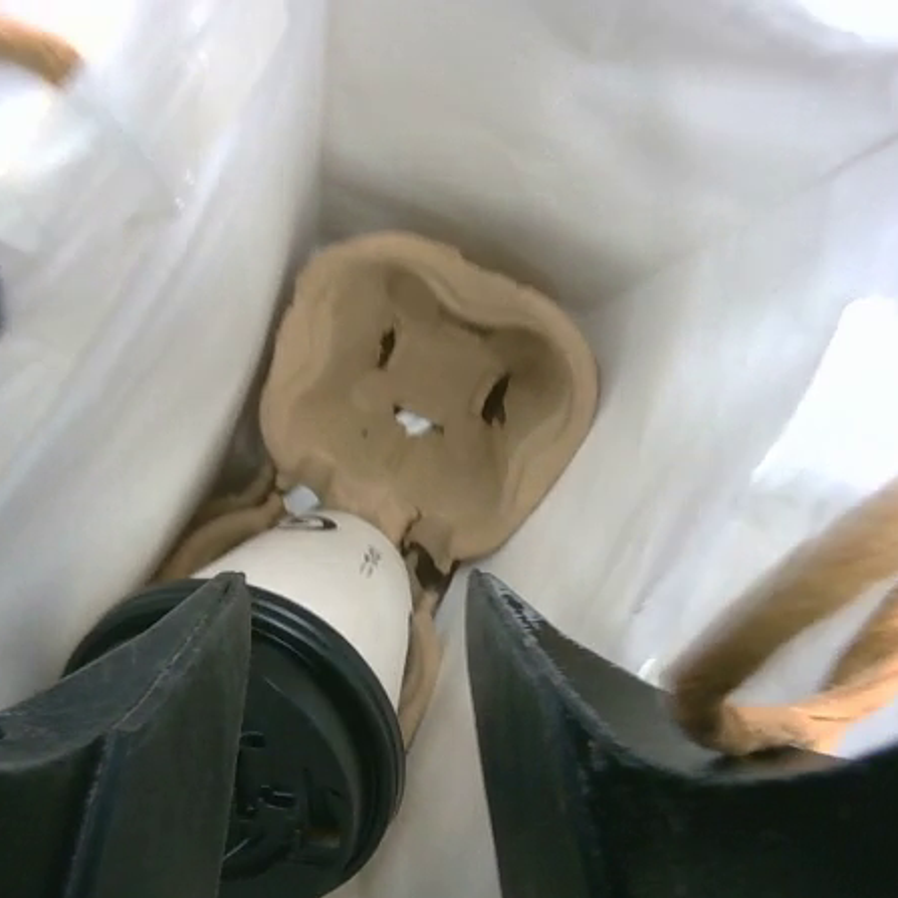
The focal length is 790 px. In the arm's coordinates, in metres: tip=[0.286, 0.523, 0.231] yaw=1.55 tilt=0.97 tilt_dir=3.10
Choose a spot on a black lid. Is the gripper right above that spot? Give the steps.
Black lid: at (318, 758)
Spot straight below the gripper: (350, 583)
Error right in the picture ≈ -0.007 m
Error up in the picture ≈ -0.038 m
Picture right, in the arm's axes = (cos(yaw), sin(yaw)) = (cos(1.55), sin(1.55)) = (0.021, 1.000)
Picture up, in the arm's axes = (-sin(yaw), cos(yaw)) = (-1.000, 0.021)
Move = error right · picture right + error up · picture up = -0.007 · (0.021, 1.000) + (-0.038) · (-1.000, 0.021) = (0.038, -0.008) m
Goal = tip + move = (0.286, 0.523) + (0.038, -0.008) = (0.324, 0.515) m
Distance to move = √(0.038² + (-0.008)²) = 0.039 m
Lined up (within 0.02 m)? 0.039 ≥ 0.02, so no
